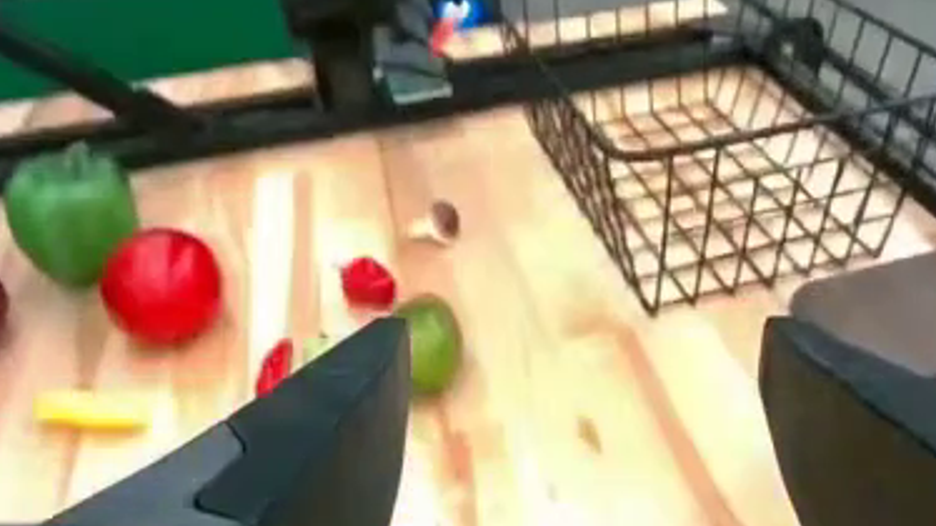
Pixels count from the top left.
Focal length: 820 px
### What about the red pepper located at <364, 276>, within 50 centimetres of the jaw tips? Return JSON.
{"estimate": true}

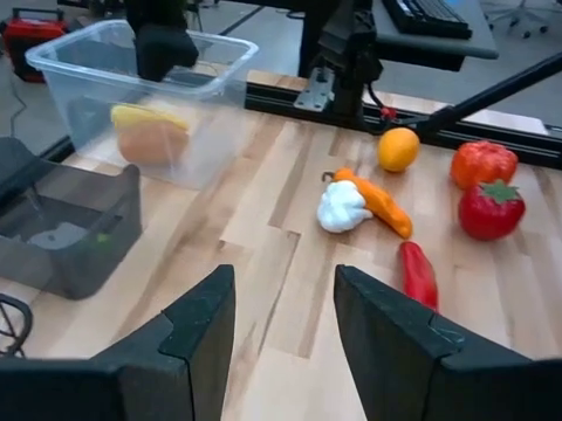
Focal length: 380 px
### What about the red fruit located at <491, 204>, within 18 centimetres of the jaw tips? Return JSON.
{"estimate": false}

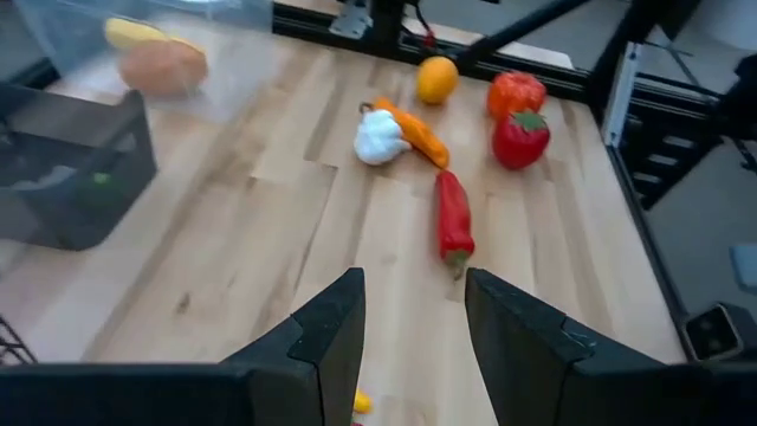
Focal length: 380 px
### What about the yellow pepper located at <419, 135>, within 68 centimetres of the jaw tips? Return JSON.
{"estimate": true}

